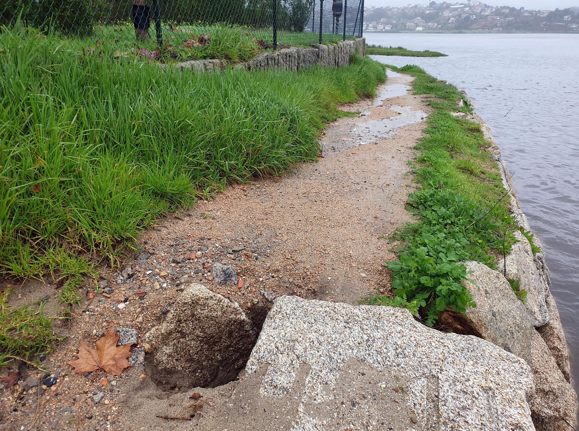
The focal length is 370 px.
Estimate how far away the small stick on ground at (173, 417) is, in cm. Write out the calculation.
Edges: (156, 416), (191, 418)
Actual size ≈ 15.5 cm
Size in pixels = sqrt((191 - 156)^2 + (418 - 416)^2) = 35 px
Distance = focal length * actual size / size in pixels = 370 * 15.5 / 35 = 163.9 cm
